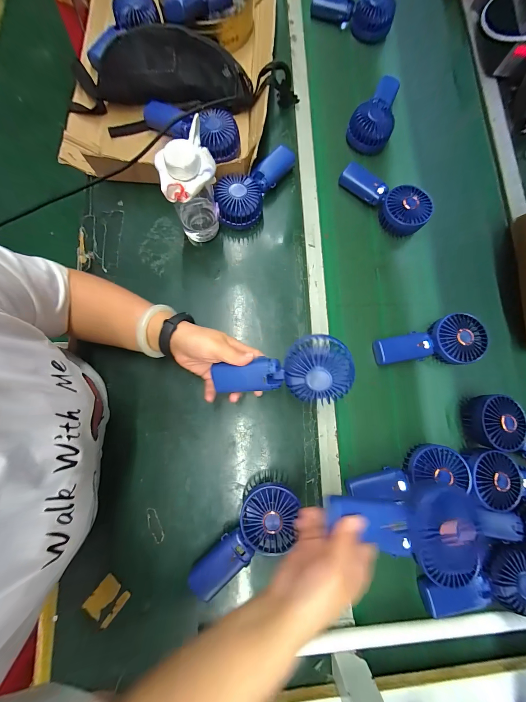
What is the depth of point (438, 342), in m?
0.409
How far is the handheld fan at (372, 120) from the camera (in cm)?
51.3
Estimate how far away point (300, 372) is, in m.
0.302
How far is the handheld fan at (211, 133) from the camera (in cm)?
45.2
